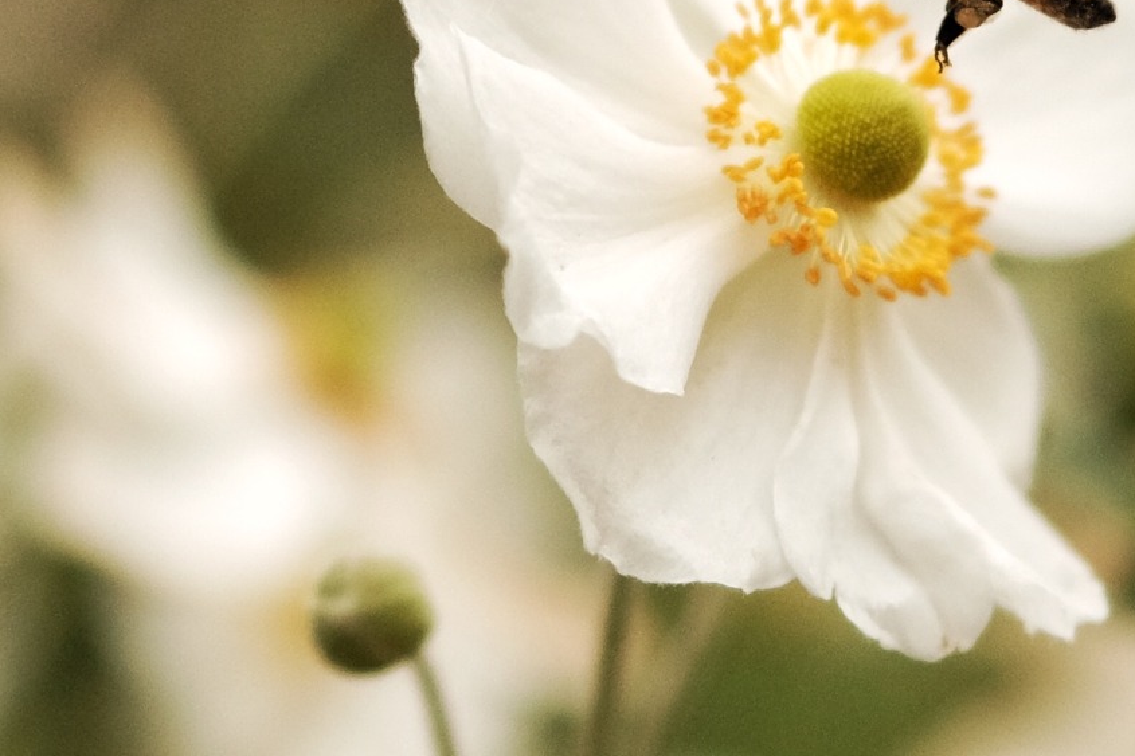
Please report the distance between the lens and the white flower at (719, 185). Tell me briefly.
About 17.5 centimeters from the camera.
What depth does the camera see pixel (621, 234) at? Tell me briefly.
It's about 16.7 centimeters away.
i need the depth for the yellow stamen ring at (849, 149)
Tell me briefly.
I'd estimate 17.3 centimeters.
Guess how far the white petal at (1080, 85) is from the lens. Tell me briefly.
Looks like 18.3 centimeters.
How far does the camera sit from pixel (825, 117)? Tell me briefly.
The depth is 17.3 centimeters.
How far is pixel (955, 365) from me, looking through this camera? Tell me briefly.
The depth is 17.7 centimeters.
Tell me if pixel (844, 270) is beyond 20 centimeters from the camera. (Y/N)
N
